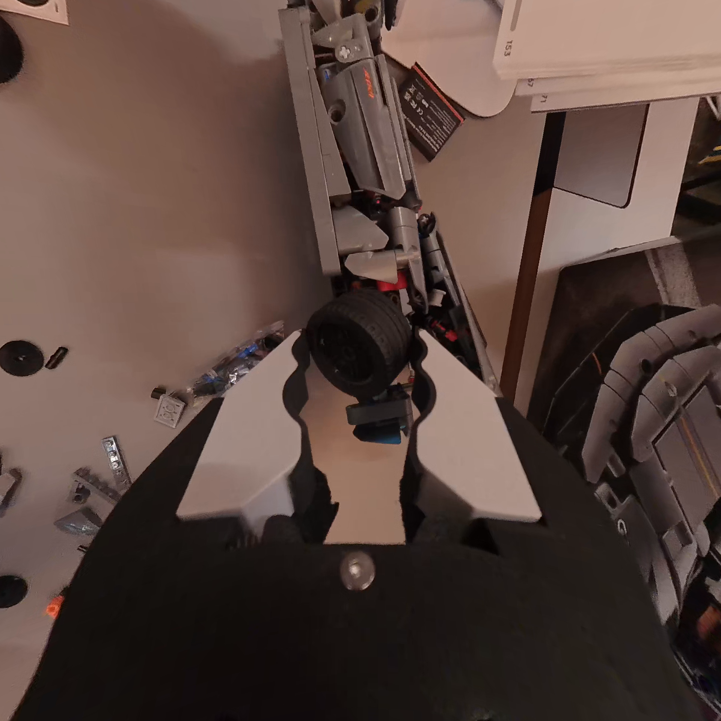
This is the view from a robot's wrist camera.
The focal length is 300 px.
The z-distance from the camera to pixel [636, 488] is 20.5 cm.
Pixel [231, 418] sits 8.3 cm from the camera.
The 3D distance between pixel [231, 418] and pixel [139, 442] comes to 19.9 cm.
Relative to the camera, pixel [64, 48] sits at a depth of 19.1 cm.
